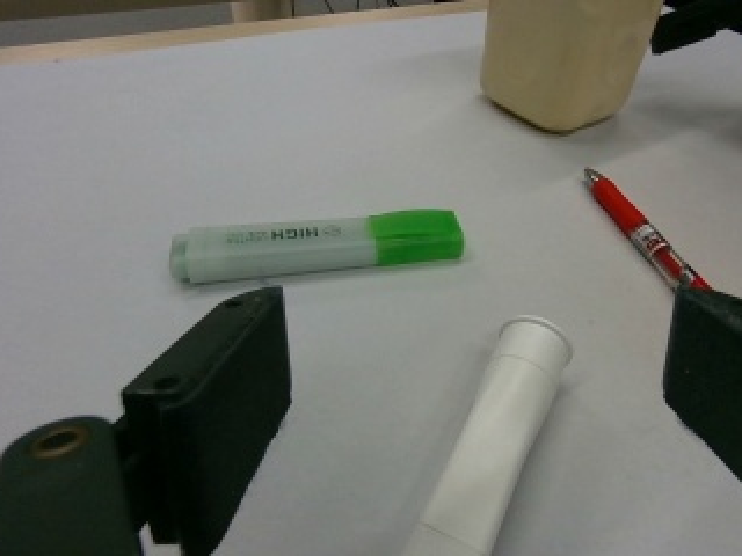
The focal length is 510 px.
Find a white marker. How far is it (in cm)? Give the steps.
Location: (488, 445)
Opposite edges: (461, 431), (524, 459)
Span in the image = √((524 − 461)² + (459 − 431)²) = 69 px
Real span ≈ 2.0 cm
Distance from the camera = focal length × real span / span in the image = 510 × 2.0 / 69 = 14.8 cm
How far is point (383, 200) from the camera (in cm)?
26.0
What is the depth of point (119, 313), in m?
0.190
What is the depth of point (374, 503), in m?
0.148
